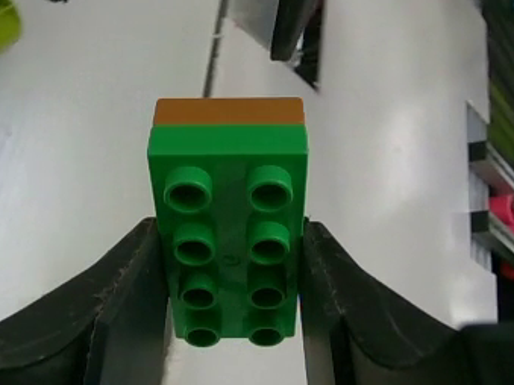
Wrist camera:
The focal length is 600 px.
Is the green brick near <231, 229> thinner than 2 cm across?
nope
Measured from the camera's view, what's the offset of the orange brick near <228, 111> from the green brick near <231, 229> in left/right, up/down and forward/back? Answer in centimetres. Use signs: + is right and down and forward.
[-0.1, -2.5, -0.3]
